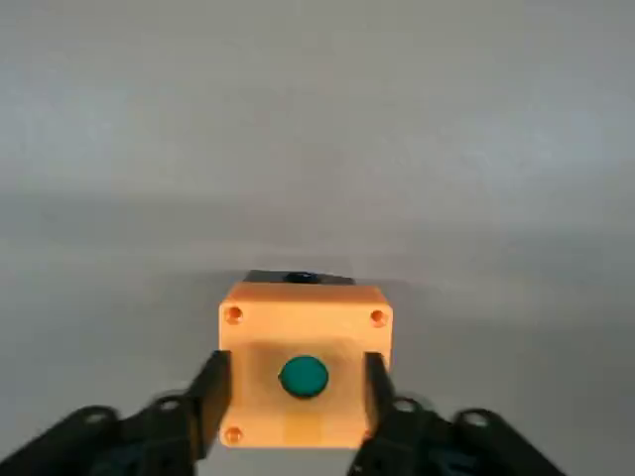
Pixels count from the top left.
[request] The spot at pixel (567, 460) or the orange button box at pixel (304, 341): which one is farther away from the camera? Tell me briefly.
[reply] The spot at pixel (567, 460) lies farther out.
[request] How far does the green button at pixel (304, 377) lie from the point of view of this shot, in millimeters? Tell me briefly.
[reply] It's 172 mm away.
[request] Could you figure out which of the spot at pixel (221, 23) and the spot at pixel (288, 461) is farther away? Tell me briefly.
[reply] The spot at pixel (288, 461) is further.
